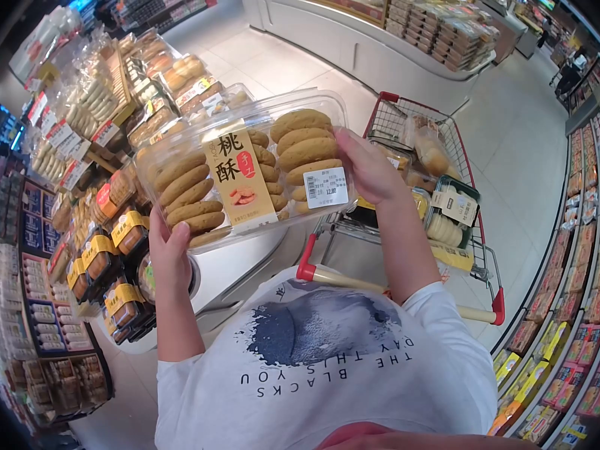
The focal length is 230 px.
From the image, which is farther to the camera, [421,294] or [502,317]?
[502,317]

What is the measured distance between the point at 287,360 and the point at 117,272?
0.65m

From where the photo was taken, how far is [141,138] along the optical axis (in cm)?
66.7

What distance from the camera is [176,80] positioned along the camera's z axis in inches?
30.74

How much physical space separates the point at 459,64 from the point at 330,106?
1.38 m

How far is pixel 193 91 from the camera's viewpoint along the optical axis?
765mm

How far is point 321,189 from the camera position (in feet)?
0.80

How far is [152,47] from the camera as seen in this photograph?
3.426 ft

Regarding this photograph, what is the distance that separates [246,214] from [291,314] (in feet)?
0.45

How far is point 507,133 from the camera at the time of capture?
135.1cm

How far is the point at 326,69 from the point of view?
5.847ft

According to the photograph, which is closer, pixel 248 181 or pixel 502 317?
pixel 248 181

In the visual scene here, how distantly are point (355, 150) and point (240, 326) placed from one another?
24.6 cm

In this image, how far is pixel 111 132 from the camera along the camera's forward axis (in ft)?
1.84

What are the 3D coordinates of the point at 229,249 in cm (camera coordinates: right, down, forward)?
(-24.5, 8.7, 77.5)

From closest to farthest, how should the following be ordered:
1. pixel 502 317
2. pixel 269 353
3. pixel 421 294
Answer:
1. pixel 269 353
2. pixel 421 294
3. pixel 502 317

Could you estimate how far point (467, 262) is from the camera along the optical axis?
398 millimetres

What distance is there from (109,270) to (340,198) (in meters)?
0.73

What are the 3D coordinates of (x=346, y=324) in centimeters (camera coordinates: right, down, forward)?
(5.2, 11.4, 24.2)

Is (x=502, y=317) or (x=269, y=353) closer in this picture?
(x=269, y=353)

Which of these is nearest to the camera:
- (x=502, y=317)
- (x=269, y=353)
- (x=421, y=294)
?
(x=269, y=353)

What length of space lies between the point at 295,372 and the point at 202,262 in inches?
25.22

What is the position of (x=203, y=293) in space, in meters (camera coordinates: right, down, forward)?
(-0.328, 0.231, 0.712)
